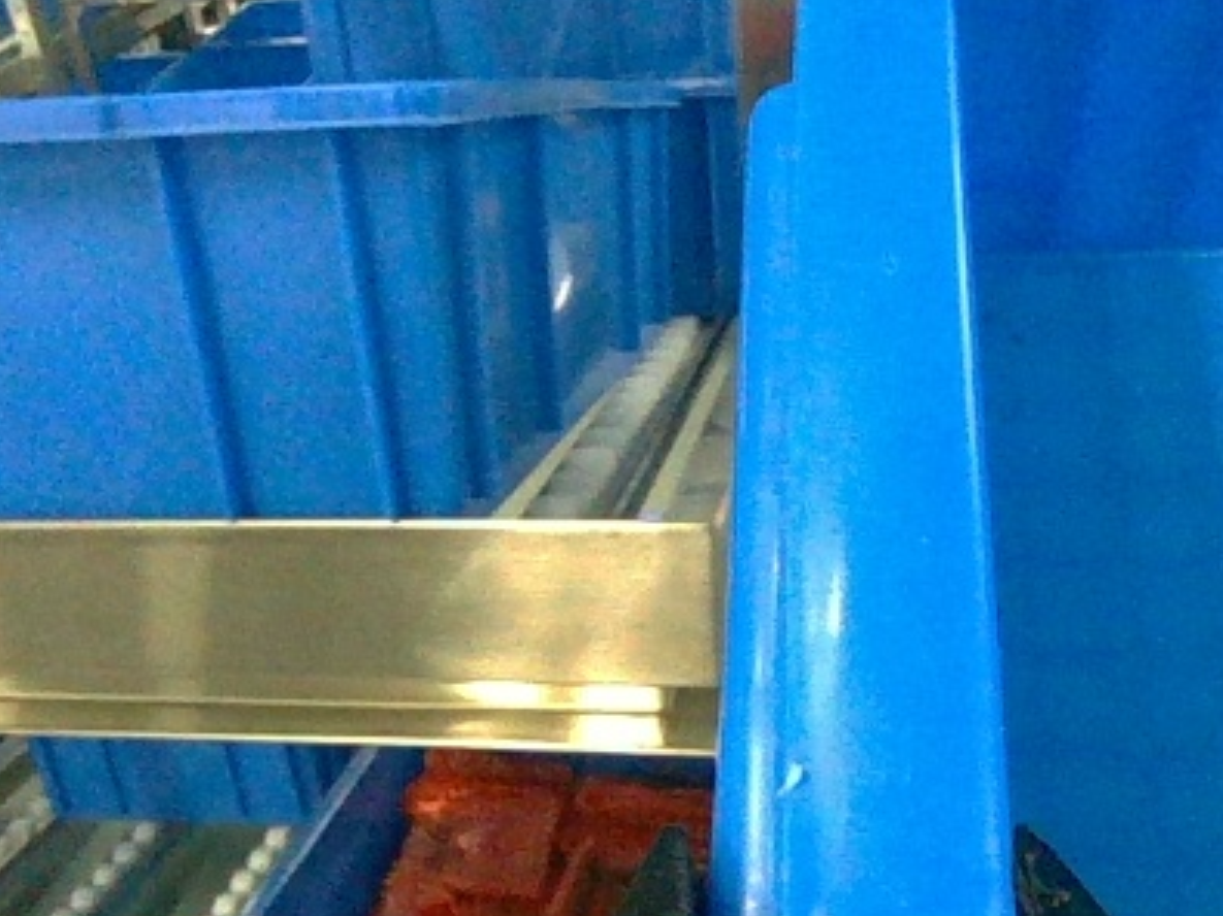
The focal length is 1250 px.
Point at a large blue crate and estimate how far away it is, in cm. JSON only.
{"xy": [301, 304], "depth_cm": 44.5}
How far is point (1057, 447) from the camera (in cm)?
27.1
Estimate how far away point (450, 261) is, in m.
0.463
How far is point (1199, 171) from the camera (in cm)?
27.2
